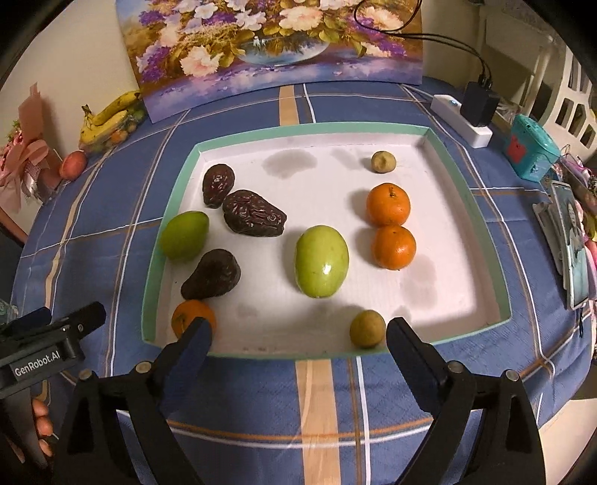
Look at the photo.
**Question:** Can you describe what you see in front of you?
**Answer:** A white tray with a green rim holds assorted fruit and dark wrinkled items on a blue striped tablecloth, with a flower painting behind it and black gripper parts in the foreground.

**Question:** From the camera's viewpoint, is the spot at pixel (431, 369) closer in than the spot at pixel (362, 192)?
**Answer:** yes

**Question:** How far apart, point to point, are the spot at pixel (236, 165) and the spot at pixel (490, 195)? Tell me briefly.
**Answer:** About 312 mm.

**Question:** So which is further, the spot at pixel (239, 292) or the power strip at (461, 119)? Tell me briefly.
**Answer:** My answer is the power strip at (461, 119).

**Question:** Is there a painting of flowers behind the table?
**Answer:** Yes, a colourful painting of flowers stands at the back of the table.

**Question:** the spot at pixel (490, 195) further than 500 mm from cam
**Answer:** no

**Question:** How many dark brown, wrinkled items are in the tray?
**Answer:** There are three dark brown, wrinkled items in the tray.

